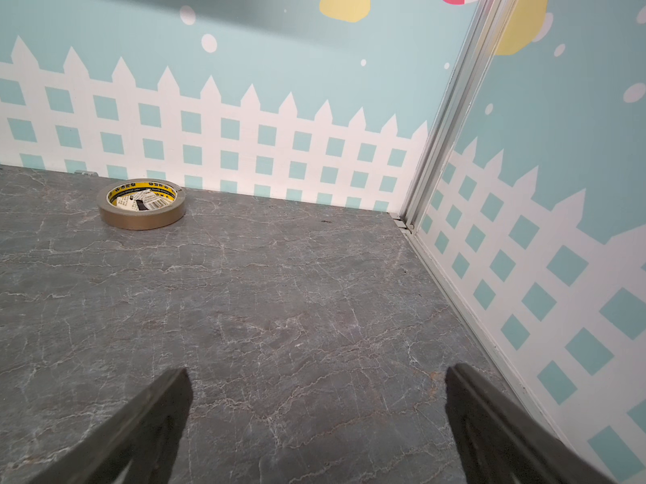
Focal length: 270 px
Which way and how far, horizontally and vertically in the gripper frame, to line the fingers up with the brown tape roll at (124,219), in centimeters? The in-plane displacement from the gripper axis to the brown tape roll at (124,219) amounts to 23.8 centimetres left and 4.5 centimetres down.
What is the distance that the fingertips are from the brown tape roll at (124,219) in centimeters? Right now, the brown tape roll at (124,219) is 34.1 centimetres from the gripper tips.
